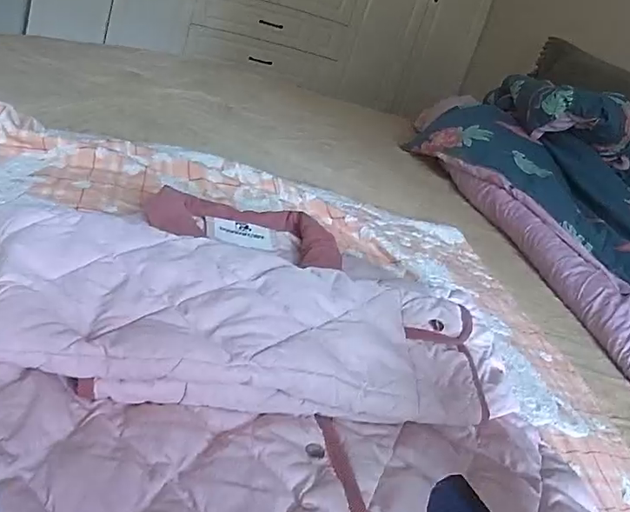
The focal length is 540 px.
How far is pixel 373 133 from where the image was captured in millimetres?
1642

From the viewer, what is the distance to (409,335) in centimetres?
49.9

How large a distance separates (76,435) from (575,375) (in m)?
0.697

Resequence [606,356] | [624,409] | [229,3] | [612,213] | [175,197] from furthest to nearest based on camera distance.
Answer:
[229,3] → [612,213] → [606,356] → [624,409] → [175,197]

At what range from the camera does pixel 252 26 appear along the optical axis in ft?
8.639

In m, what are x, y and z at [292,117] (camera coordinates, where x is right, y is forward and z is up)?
(-0.052, 1.432, 0.377)

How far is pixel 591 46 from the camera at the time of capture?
2.205 metres

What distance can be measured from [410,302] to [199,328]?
231 mm

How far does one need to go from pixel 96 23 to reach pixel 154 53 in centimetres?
102.4

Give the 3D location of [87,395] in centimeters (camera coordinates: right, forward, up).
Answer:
(-15.8, 34.1, -9.6)

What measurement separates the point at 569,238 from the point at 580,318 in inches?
7.48

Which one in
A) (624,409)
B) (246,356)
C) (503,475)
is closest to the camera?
(246,356)

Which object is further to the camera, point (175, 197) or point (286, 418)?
point (175, 197)

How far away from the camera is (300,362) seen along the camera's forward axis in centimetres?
40.0

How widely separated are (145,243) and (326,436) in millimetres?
227

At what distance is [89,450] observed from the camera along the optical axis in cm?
30.1

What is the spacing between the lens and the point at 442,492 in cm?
10.2

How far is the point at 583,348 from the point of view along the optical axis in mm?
855

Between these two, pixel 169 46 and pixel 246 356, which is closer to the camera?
pixel 246 356

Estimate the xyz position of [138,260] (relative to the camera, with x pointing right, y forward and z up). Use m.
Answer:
(-0.147, 0.432, -0.002)

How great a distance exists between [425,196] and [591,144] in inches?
24.38

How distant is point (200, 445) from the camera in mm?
346

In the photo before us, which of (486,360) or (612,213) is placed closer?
(486,360)
